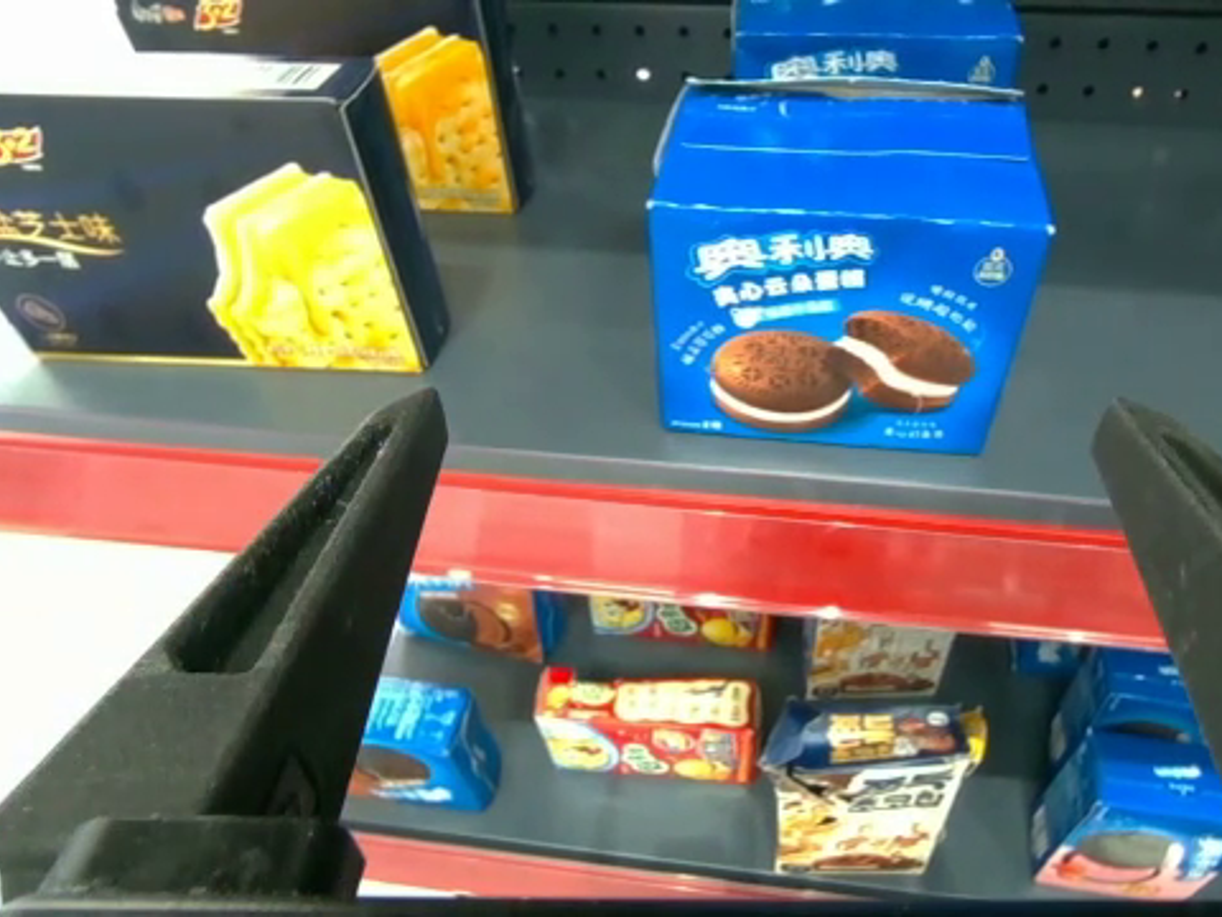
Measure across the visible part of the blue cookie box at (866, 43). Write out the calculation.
True span: about 9.2 cm
Opposite edges: (734, 43), (1022, 43)
Apparent span = 1022 - 734 = 288 px
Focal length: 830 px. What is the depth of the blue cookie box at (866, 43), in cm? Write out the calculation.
Distance = focal length * true span / apparent span = 830 * 9.2 / 288 = 26.5 cm
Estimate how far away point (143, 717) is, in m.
0.072
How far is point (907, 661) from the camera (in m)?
0.591
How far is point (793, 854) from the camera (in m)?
0.508
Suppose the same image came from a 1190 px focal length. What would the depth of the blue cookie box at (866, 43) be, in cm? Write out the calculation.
Distance = focal length * true span / apparent span = 1190 * 9.2 / 288 = 38.0 cm
